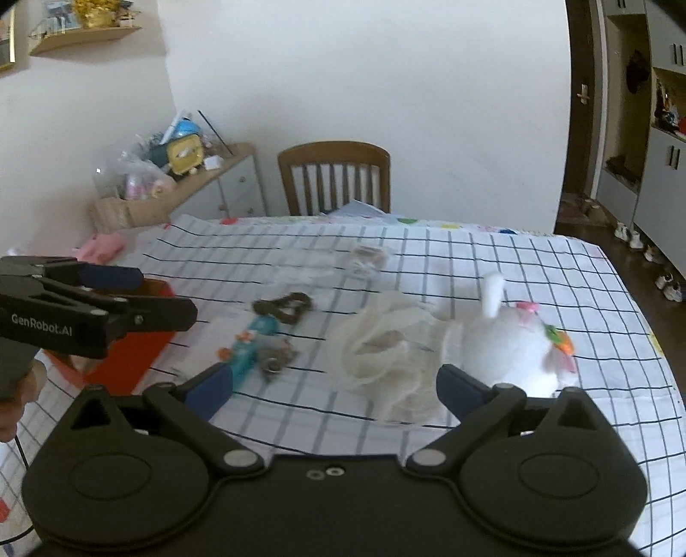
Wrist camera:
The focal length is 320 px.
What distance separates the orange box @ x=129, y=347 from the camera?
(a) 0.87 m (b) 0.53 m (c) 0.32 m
(c)

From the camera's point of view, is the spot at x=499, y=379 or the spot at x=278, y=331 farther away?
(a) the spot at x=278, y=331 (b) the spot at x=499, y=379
(a)

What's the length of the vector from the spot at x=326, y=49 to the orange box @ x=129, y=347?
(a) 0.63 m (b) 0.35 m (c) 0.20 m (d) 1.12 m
(d)

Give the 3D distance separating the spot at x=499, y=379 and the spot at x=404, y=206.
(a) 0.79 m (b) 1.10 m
(b)

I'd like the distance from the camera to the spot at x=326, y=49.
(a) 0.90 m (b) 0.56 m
(a)

